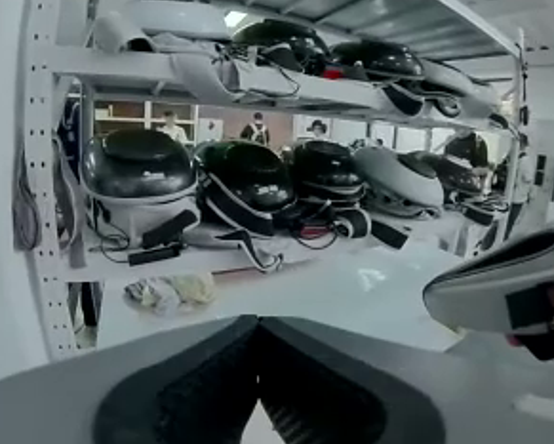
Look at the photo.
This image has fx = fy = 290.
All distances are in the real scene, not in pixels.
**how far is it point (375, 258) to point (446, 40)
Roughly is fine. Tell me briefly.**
Roughly 47 inches in a straight line.

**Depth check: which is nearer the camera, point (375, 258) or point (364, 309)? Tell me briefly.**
Should be point (364, 309).

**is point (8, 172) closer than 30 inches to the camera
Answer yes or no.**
Yes

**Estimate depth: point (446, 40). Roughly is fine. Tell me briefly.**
Approximately 44 inches.

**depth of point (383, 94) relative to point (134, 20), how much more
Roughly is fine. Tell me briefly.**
Looks like 10 inches.

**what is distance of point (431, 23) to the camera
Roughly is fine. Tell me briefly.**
Around 38 inches.

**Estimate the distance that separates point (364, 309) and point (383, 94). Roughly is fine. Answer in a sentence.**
It comes to 33 inches.

